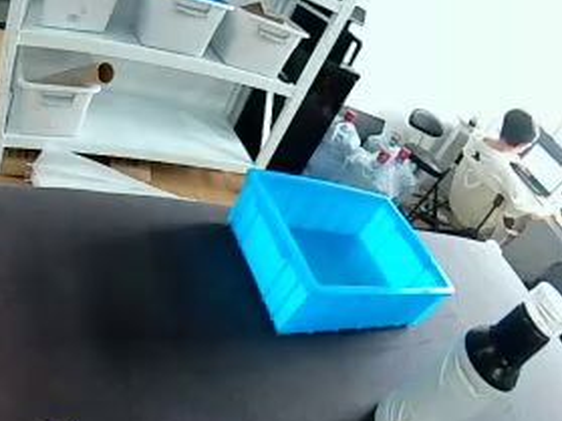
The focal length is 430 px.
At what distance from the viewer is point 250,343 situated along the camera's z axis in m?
0.37

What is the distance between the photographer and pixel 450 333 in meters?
0.55

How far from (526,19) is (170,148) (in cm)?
236.1

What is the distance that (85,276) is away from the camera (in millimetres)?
331

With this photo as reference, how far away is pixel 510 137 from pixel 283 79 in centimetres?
119.2

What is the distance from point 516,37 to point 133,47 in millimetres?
2344

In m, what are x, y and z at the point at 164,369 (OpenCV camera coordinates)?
(-0.089, 0.122, 0.302)

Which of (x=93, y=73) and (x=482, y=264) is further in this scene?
(x=93, y=73)

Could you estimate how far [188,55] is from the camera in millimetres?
1355

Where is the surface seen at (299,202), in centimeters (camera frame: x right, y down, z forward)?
(2.2, -1.0, 51.2)

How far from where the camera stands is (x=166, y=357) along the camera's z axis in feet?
1.02

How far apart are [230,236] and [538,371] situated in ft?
1.93

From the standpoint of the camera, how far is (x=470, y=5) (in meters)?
2.10

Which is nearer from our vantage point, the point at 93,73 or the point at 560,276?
the point at 93,73

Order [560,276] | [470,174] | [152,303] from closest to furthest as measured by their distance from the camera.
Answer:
[152,303]
[560,276]
[470,174]

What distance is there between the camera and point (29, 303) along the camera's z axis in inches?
11.15

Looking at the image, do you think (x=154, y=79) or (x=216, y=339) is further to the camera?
(x=154, y=79)

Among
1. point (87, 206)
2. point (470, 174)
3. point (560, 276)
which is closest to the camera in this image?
point (87, 206)

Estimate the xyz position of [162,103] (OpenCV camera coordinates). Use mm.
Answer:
(-528, -502, 1855)

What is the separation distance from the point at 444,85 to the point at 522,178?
2.365ft

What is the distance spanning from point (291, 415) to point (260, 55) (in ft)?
4.48

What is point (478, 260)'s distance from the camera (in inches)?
32.33

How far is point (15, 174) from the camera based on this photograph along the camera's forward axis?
1.31m
